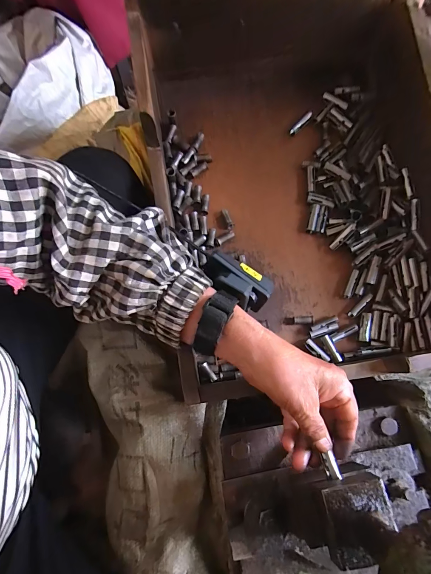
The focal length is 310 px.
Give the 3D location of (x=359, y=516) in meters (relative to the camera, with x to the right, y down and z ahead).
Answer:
(0.111, 0.179, 0.205)

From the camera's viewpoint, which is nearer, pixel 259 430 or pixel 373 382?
pixel 259 430

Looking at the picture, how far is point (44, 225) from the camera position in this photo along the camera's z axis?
264mm

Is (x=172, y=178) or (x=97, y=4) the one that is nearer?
(x=172, y=178)

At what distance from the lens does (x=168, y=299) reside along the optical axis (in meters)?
0.267

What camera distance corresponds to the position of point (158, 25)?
418mm

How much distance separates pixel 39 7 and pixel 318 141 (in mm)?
635

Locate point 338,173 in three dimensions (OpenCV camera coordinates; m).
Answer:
(0.161, -0.140, 0.424)

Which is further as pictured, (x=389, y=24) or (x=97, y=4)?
(x=97, y=4)

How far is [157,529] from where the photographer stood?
29.7 centimetres

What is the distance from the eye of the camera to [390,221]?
401mm

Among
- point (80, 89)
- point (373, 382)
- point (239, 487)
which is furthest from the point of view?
point (80, 89)

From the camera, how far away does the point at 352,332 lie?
37.1 centimetres

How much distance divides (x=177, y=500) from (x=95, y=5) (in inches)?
34.84

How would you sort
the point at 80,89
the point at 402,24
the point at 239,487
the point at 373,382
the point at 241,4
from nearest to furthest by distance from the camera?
the point at 239,487
the point at 373,382
the point at 241,4
the point at 402,24
the point at 80,89

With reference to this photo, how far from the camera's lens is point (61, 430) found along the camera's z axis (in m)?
0.528

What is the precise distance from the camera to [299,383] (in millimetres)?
243

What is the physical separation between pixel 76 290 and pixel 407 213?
1.304 feet

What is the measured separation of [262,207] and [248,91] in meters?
0.209

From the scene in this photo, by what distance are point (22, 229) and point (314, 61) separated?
470mm

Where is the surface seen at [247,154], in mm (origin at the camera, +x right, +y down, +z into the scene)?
(45, -174, 457)

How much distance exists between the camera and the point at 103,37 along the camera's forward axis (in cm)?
74.1

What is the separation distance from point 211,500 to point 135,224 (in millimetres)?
316
